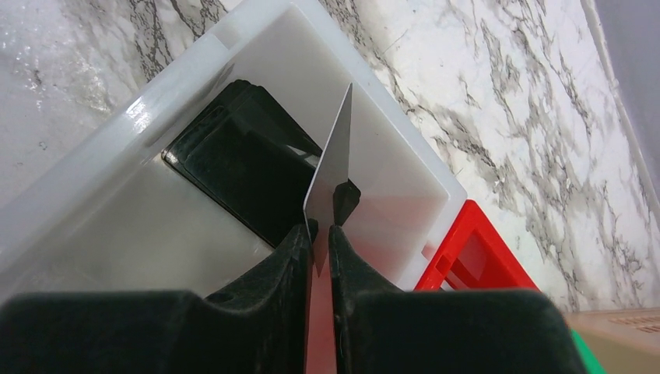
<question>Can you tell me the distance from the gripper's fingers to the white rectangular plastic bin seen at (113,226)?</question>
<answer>0.094 m</answer>
